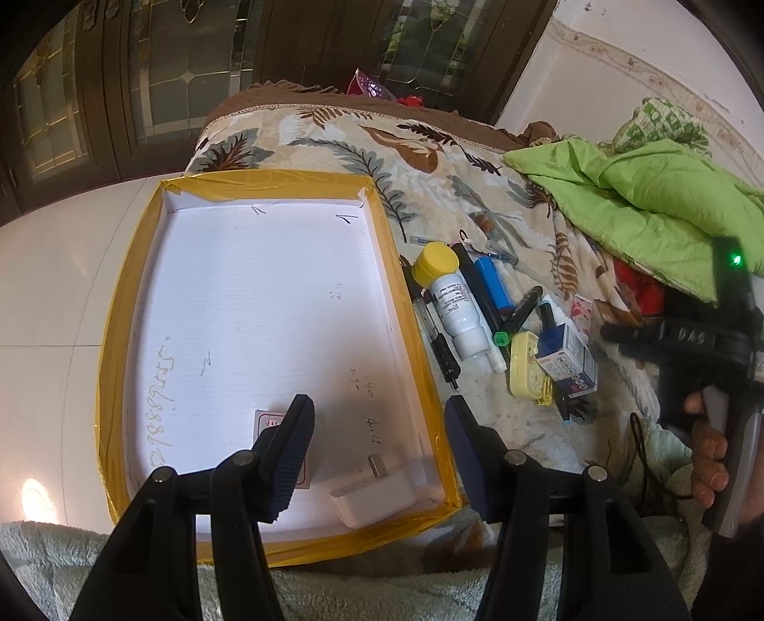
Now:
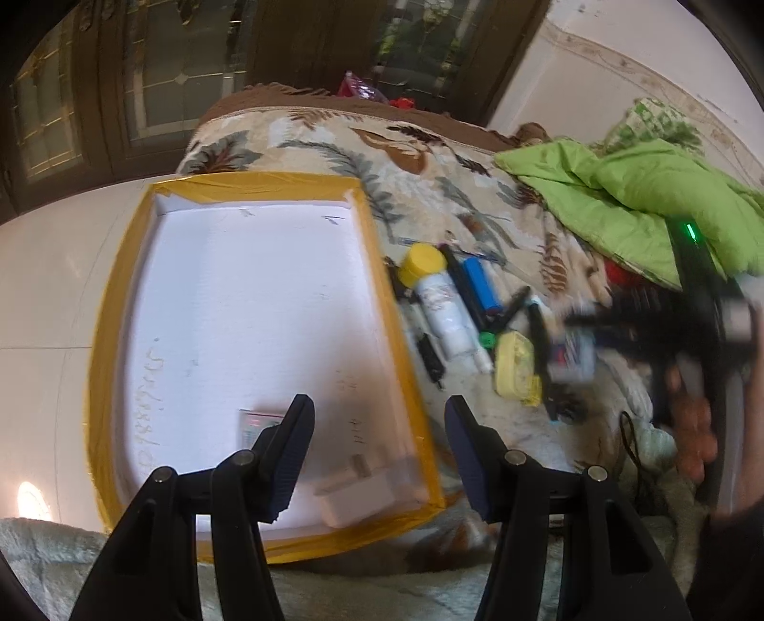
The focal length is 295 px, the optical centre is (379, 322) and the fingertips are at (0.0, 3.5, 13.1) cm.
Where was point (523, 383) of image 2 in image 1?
[536, 382]
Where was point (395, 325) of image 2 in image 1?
[410, 324]
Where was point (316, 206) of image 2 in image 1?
[329, 204]
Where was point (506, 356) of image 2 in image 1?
[519, 355]
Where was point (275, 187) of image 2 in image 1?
[287, 185]
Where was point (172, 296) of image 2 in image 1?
[183, 295]
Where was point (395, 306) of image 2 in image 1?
[410, 306]
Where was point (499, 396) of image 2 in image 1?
[513, 396]
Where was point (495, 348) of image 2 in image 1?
[509, 348]
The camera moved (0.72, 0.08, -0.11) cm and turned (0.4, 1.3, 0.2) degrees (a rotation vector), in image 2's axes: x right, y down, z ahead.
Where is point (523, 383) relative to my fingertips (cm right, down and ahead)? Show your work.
Same point in image 1: (536, 382)
Lens distortion: too large to triangulate
Estimated depth: about 24.5 cm
Right of the camera: about 13.3 cm
Down from the camera: about 5.6 cm
From the fingertips = (right, down, depth) - fingertips = (13.3, 5.6, 24.5) - (0.0, 3.5, 13.1) = (13.3, 2.1, 11.4) cm
Between the fingers? no
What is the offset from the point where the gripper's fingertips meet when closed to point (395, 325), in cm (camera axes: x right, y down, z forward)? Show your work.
Same point in image 1: (410, 324)
Lens distortion: small
Corrected for the turn = (410, 324) rotated by (-0.4, -1.3, -0.2) degrees = (403, 326)
Shift in x = 403 - 395 = 8 px, too small to triangulate
Estimated depth: about 21.6 cm
Right of the camera = (x - centre x) * depth / focal length = (395 - 379) * 21.6 / 295 = 1.2 cm
Down from the camera = (y - centre y) * depth / focal length = (325 - 322) * 21.6 / 295 = 0.2 cm
From the fingertips = (right, down, depth) - fingertips = (1.2, 0.2, 21.6) - (0.0, 3.5, 13.1) = (1.2, -3.3, 8.5) cm
Between the fingers? no
